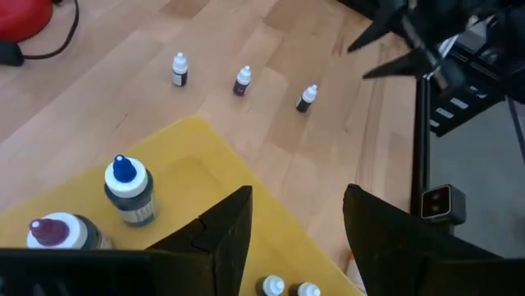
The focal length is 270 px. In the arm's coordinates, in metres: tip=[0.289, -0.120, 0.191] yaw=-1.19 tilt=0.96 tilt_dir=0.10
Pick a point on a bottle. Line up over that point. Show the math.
Bottle: pixel (128, 186)
Spot straight below the gripper: (205, 266)
Error right in the picture: about -0.075 m
Error up in the picture: about 0.036 m
Picture right, in the arm's axes = (cos(yaw), sin(yaw)) = (cos(-1.19), sin(-1.19)) = (0.372, -0.928)
Picture up, in the arm's axes = (-sin(yaw), cos(yaw)) = (0.928, 0.372)
Move = error right * picture right + error up * picture up = -0.075 * (0.372, -0.928) + 0.036 * (0.928, 0.372) = (0.006, 0.083) m
New position = tip + move = (0.289, -0.120) + (0.006, 0.083) = (0.295, -0.037) m
Distance to move = sqrt(0.006^2 + 0.083^2) = 0.083 m
Lined up already (within 0.02 m)? 0.083 >= 0.02, so no
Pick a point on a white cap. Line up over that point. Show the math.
White cap: pixel (272, 283)
Spot straight below the gripper: (205, 266)
Error right in the picture: about 0.056 m
Error up in the picture: about -0.016 m
Picture right, in the arm's axes = (cos(yaw), sin(yaw)) = (cos(-1.19), sin(-1.19)) = (0.372, -0.928)
Picture up, in the arm's axes = (-sin(yaw), cos(yaw)) = (0.928, 0.372)
Move = error right * picture right + error up * picture up = 0.056 * (0.372, -0.928) + (-0.016) * (0.928, 0.372) = (0.006, -0.058) m
New position = tip + move = (0.289, -0.120) + (0.006, -0.058) = (0.295, -0.178) m
Distance to move = sqrt(0.006^2 + (-0.058)^2) = 0.058 m
Lined up already (within 0.02 m)? 0.058 >= 0.02, so no
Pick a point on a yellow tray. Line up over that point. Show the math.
Yellow tray: pixel (199, 172)
Spot straight below the gripper: (205, 266)
Error right in the picture: about -0.019 m
Error up in the picture: about 0.101 m
Picture right, in the arm's axes = (cos(yaw), sin(yaw)) = (cos(-1.19), sin(-1.19)) = (0.372, -0.928)
Picture up, in the arm's axes = (-sin(yaw), cos(yaw)) = (0.928, 0.372)
Move = error right * picture right + error up * picture up = -0.019 * (0.372, -0.928) + 0.101 * (0.928, 0.372) = (0.087, 0.055) m
New position = tip + move = (0.289, -0.120) + (0.087, 0.055) = (0.376, -0.065) m
Distance to move = sqrt(0.087^2 + 0.055^2) = 0.103 m
Lined up already (within 0.02 m)? 0.103 >= 0.02, so no
